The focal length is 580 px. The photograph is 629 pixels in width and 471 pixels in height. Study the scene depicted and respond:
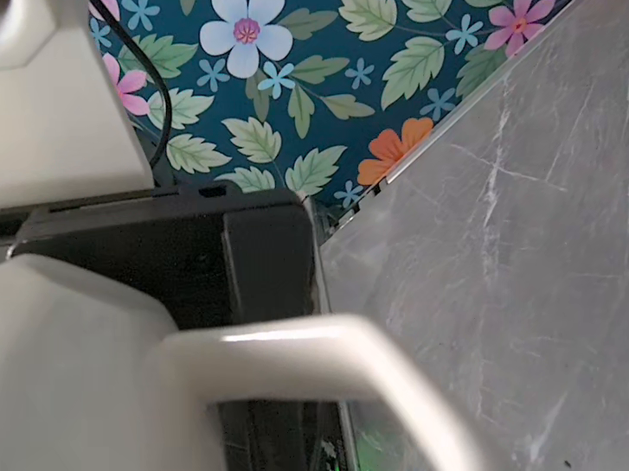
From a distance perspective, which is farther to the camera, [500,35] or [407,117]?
[407,117]

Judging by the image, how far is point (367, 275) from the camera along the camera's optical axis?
22.03 inches

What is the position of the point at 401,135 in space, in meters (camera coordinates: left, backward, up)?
(-0.090, -0.668, 0.100)

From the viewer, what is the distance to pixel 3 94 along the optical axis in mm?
122

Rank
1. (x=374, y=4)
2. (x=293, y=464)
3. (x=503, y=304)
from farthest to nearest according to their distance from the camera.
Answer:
(x=374, y=4) > (x=503, y=304) > (x=293, y=464)

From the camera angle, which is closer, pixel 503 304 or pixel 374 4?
pixel 503 304

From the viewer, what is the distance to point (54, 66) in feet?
0.396

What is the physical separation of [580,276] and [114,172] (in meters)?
0.343

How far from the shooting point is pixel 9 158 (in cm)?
13.3

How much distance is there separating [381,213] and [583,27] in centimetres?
20.9

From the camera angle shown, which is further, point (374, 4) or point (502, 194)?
point (374, 4)

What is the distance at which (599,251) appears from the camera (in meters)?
0.404

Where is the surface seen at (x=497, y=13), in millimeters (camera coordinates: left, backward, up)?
(-166, -599, 194)

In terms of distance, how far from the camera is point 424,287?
49.9 cm

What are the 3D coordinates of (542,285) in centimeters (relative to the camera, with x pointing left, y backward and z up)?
(-15.1, -42.0, -3.4)

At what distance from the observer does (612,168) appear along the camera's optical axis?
425mm

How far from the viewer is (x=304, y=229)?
13.2cm

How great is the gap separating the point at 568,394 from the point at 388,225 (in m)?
0.235

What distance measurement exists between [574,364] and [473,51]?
0.342 metres

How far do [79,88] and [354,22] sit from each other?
495 millimetres

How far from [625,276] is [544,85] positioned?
182mm

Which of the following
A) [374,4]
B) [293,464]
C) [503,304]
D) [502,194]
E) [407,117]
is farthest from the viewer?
[407,117]

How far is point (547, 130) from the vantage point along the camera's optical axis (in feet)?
1.583
